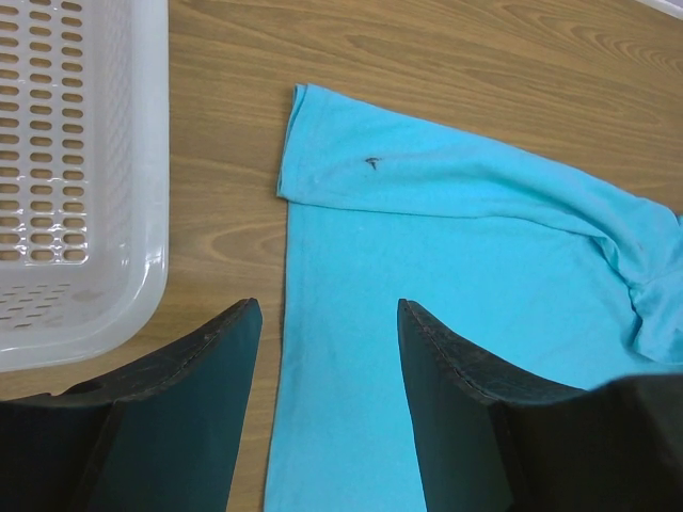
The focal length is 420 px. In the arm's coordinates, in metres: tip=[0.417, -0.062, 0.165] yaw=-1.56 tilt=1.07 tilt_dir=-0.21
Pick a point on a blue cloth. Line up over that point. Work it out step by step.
Blue cloth: pixel (553, 267)
Going straight down, the gripper lands at: (256, 314)
Gap right in the picture ≈ 0.276 m
Gap up in the picture ≈ 0.045 m
Picture right, in the arm's axes = (cos(yaw), sin(yaw)) = (cos(-1.56), sin(-1.56)) = (0.011, -1.000)
Picture up, in the arm's axes = (-sin(yaw), cos(yaw)) = (1.000, 0.011)
Move = gap right × picture right + gap up × picture up = 0.276 × (0.011, -1.000) + 0.045 × (1.000, 0.011) = (0.048, -0.276) m
New position = tip + move = (0.417, -0.062) + (0.048, -0.276) = (0.465, -0.338) m
Distance to move = √(0.048² + (-0.276)²) = 0.280 m
Already lined up (within 0.02 m)? 0.280 ≥ 0.02, so no
